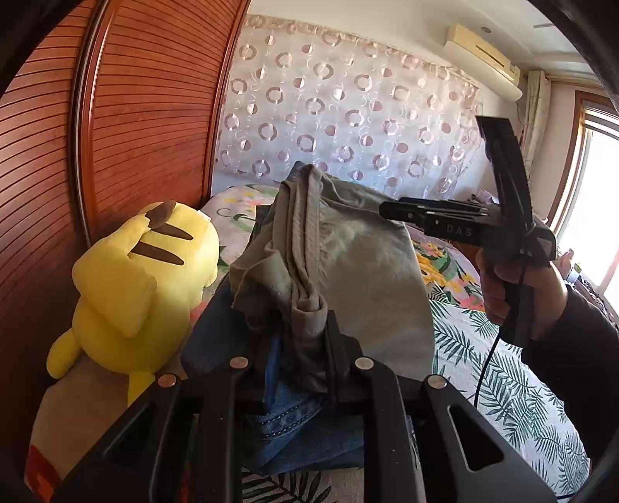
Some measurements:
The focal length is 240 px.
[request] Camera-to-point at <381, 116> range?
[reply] 152.9 centimeters
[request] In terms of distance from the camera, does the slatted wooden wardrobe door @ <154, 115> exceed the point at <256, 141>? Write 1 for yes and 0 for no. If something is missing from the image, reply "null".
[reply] 0
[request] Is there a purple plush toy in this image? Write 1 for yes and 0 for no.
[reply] 0
